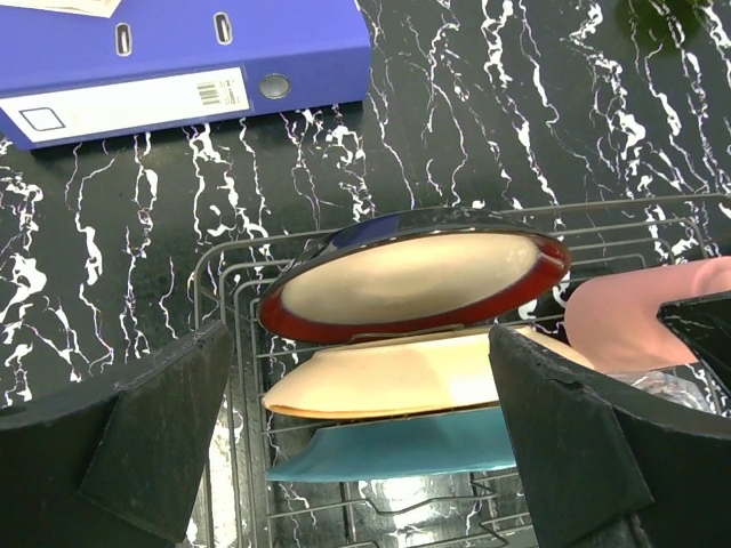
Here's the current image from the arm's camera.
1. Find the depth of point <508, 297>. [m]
0.337 m
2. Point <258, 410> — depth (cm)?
36.1 cm
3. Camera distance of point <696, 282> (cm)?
27.1 cm
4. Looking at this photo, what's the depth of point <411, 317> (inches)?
14.0 in
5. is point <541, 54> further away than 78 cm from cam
No
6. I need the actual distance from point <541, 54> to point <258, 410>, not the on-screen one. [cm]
47.0 cm
